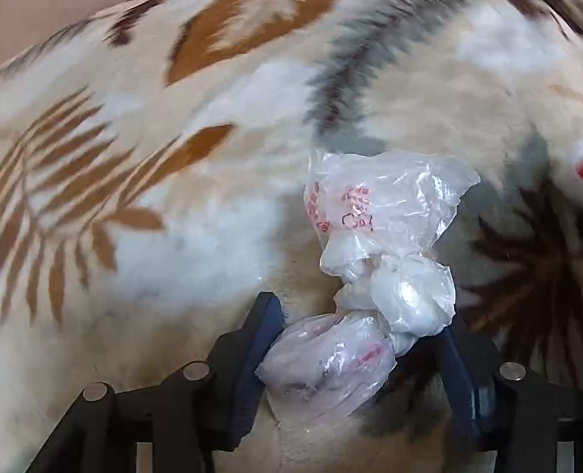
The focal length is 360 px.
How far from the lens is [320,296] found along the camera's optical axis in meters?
0.123

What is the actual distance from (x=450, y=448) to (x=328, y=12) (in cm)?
26.9

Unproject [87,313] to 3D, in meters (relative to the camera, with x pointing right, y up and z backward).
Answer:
(-0.080, -0.030, -0.121)

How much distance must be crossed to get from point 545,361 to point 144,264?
155 millimetres

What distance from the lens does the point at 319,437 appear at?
0.328 ft

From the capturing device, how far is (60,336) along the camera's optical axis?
117 mm

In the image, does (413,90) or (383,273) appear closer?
(383,273)

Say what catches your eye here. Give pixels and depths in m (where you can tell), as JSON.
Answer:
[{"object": "knotted clear plastic bag", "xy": [386, 264]}, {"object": "leaf-print blanket", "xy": [135, 230], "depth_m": 0.136}]

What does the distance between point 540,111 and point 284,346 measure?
7.11 inches

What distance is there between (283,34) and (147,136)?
114 millimetres

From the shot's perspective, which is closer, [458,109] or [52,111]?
[458,109]

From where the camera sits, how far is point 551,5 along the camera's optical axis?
0.228 meters

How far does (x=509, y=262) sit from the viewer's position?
12.4 centimetres

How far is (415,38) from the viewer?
0.651 feet

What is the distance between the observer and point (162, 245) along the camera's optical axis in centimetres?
13.2

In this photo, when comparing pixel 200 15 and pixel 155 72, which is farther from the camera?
pixel 200 15

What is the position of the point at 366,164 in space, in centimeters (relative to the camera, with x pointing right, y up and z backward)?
(2.2, 2.1, -10.2)

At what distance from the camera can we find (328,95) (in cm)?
17.4
